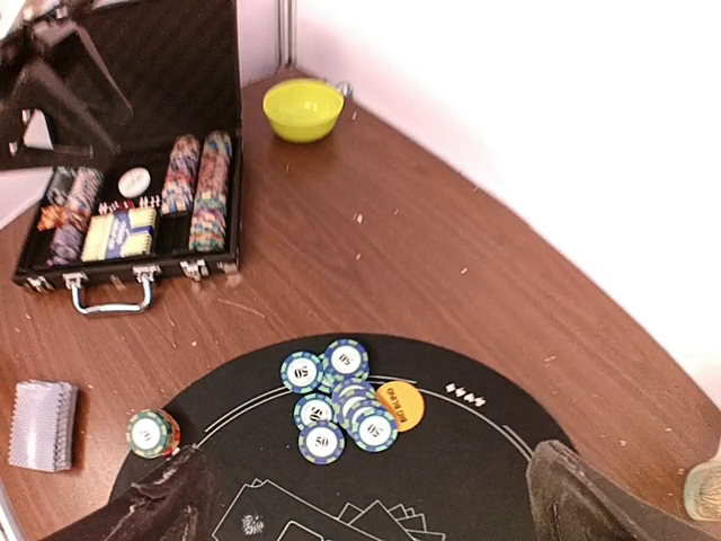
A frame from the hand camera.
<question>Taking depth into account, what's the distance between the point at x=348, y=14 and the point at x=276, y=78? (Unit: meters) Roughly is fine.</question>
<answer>roughly 0.18 m</answer>
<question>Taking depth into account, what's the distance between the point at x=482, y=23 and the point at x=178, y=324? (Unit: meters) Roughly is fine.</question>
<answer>roughly 0.49 m</answer>
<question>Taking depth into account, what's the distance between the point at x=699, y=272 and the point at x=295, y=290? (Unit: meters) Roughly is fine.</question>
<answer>roughly 0.47 m</answer>
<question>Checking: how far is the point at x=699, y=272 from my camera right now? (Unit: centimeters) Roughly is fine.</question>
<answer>roughly 33 cm</answer>
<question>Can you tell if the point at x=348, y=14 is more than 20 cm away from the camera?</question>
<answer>yes</answer>
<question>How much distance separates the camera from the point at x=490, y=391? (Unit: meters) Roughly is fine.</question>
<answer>roughly 0.35 m</answer>
